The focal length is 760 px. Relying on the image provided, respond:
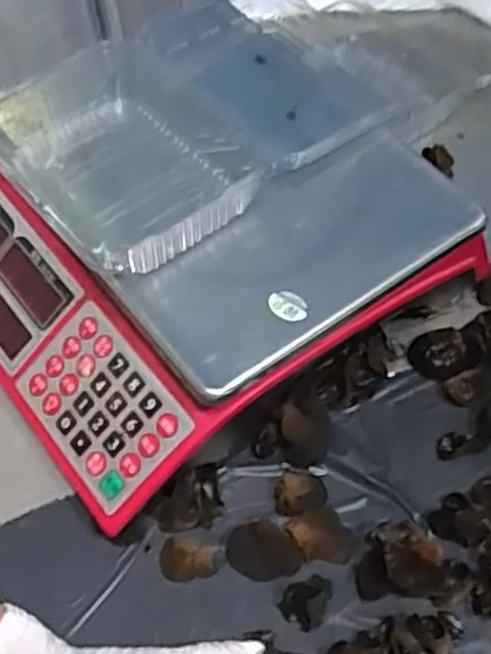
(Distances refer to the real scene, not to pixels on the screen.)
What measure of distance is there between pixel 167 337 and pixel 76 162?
0.16 m

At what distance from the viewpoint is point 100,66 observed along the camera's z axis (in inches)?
21.74

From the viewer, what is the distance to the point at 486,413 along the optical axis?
0.52m

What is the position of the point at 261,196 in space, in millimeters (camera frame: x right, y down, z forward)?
(10, -82, 498)

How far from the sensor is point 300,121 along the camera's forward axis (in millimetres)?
542

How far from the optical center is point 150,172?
1.685 feet

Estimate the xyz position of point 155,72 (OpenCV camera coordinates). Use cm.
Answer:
(-6.4, -17.9, 56.0)

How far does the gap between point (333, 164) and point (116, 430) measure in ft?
0.73

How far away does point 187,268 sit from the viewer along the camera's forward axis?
0.47 meters

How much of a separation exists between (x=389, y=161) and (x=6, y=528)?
350mm

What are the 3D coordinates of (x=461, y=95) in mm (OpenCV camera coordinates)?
(187, -198, 676)

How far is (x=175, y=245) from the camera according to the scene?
0.47m

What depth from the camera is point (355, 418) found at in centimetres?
53.0

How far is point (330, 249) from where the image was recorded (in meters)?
0.47

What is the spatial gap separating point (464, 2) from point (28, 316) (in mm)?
537

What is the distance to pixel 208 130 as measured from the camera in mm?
536

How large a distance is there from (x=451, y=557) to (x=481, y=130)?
15.30 inches
